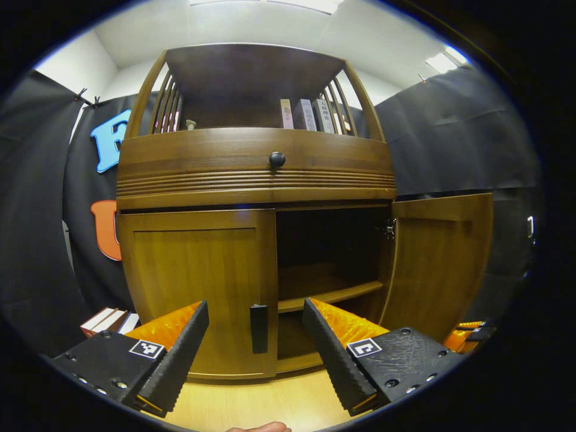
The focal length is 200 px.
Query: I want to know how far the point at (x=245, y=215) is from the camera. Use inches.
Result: 11 in.
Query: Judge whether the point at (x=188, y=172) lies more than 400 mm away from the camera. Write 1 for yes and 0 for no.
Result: 0
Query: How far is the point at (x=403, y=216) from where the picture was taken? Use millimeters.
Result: 330 mm.
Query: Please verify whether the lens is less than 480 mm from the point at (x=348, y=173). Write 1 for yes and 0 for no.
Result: 1
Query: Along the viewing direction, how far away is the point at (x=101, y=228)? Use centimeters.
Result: 48 cm.
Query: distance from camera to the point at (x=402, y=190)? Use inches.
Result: 34 in.
